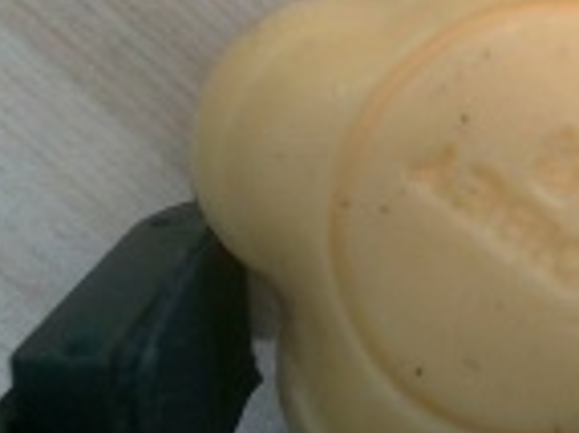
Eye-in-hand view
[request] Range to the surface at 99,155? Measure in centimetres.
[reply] approximately 11.3 centimetres
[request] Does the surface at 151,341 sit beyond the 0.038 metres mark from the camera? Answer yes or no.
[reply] yes
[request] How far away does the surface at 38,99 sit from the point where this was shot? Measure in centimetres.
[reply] approximately 11.3 centimetres
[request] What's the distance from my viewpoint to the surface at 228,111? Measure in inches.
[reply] approximately 2.8 inches
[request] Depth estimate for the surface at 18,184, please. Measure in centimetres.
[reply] approximately 11.5 centimetres
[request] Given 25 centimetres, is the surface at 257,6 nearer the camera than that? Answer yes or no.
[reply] yes
